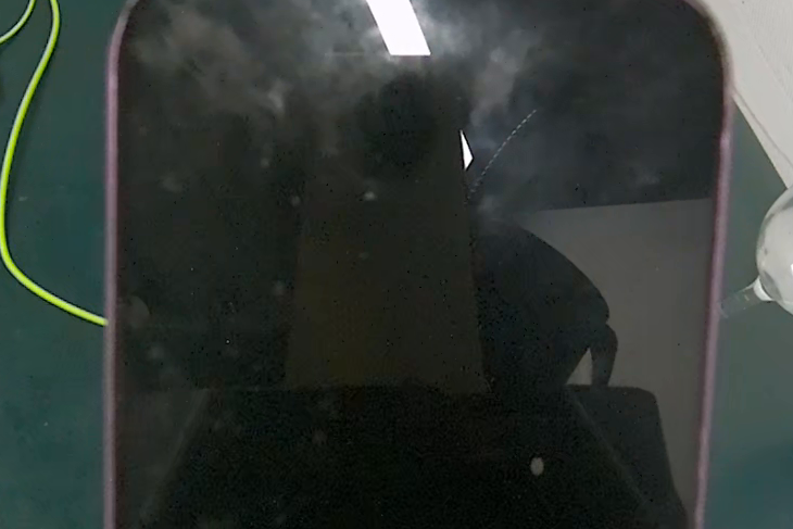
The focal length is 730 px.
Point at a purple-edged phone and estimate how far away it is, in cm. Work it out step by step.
Position in the image: (417, 156)
Edges: (109, 415), (707, 422)
Size in the image = sqrt((707 - 109)^2 + (422 - 415)^2) = 598 px
Real size ≈ 6.6 cm
Depth = focal length * real size / size in the image = 730 * 6.6 / 598 = 8.1 cm
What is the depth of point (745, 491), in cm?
43.6
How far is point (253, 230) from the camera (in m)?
0.078
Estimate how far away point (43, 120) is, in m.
0.326
